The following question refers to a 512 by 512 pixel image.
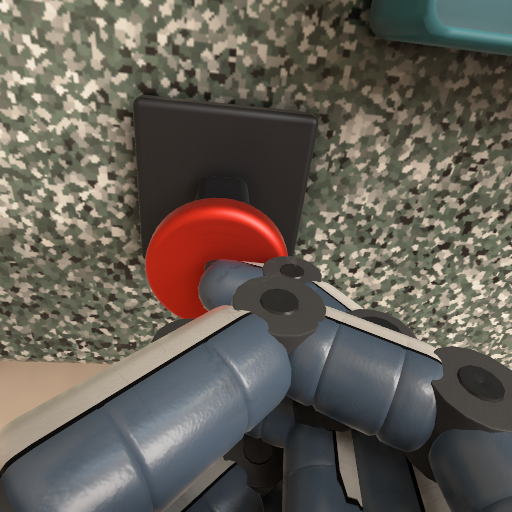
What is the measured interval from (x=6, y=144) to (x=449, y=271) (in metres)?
0.276

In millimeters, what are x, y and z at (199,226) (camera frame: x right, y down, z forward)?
(-18, -10, 118)

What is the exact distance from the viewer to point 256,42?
0.556 feet

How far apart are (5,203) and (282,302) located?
20.4 cm

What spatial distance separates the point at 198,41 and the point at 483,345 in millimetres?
292

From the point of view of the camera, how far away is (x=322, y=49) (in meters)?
0.172

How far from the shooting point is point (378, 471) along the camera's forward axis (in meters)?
0.064

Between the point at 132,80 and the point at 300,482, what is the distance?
180 millimetres

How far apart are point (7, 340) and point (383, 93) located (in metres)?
0.288

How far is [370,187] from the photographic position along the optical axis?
0.210 m

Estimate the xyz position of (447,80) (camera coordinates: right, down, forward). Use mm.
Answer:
(97, -89, 183)

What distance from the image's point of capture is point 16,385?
0.374 metres

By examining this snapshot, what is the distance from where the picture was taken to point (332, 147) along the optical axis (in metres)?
0.197

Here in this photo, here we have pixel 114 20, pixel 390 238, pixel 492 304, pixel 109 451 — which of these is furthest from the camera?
pixel 492 304

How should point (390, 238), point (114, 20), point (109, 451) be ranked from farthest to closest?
point (390, 238) > point (114, 20) > point (109, 451)

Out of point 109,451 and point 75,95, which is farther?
point 75,95

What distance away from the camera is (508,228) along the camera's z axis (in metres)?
0.230

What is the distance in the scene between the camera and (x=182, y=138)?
0.176 metres

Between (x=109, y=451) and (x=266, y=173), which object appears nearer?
(x=109, y=451)

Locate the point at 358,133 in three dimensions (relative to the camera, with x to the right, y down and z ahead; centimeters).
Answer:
(5.5, -6.6, 19.4)

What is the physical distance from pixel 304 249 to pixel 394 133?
84 millimetres

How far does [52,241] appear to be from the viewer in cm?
21.7
